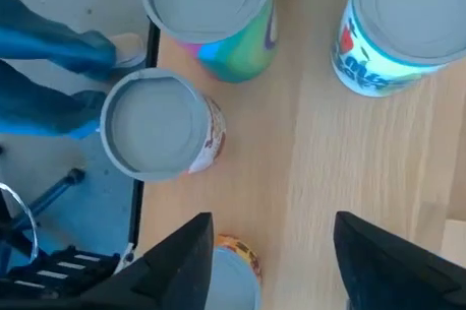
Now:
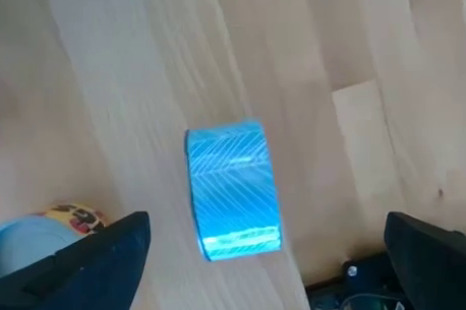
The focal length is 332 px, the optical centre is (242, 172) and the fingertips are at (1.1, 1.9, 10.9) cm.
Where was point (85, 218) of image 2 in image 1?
[255, 262]
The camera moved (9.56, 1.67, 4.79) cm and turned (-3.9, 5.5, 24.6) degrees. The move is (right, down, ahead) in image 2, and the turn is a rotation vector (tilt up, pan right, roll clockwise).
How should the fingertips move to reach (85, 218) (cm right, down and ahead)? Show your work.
Same point in image 1: (255, 262)
Lens distortion: small
Without the rotation = (255, 262) rotated by (3.9, -5.5, -24.6) degrees = (255, 232)
Disparity in x = 255 - 85 = 170 px
Pixels from centre = 255 - 242 = 13 px
Depth = (focal length × move right - pixels from centre × move ahead) / disparity = (332 × 9.56 - 13 × 4.79) / 170 = (3173.92 - 62.27) / 170 = 3111.65 / 170 = 18.3 cm
Right of the camera = (x - centre x) × depth / focal length = (85 - 242) × 18.3 / 332 = -8.7 cm
Down from the camera = (y - centre y) × depth / focal length = (218 - 172) × 18.3 / 332 = 2.5 cm
From the fingertips = (right, down, depth) - fingertips = (-8.7, 2.5, 18.3) - (1.1, 1.9, 10.9) = (-9.8, 0.6, 7.4) cm
If I closed now, would that point be between the fingertips? no
